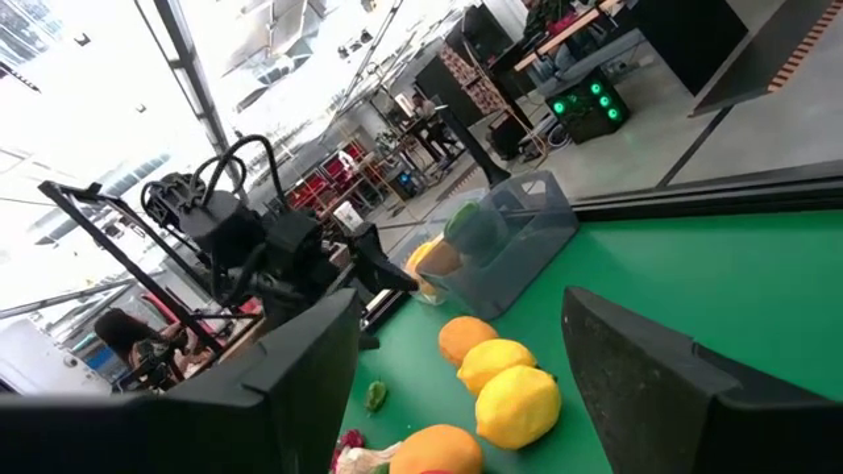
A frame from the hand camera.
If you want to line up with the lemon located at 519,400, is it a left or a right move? Right.
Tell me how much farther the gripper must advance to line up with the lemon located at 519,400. 15.5cm.
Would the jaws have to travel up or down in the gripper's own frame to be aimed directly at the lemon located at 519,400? Down.
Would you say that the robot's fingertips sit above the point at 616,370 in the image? Yes.
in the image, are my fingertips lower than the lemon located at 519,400 No.
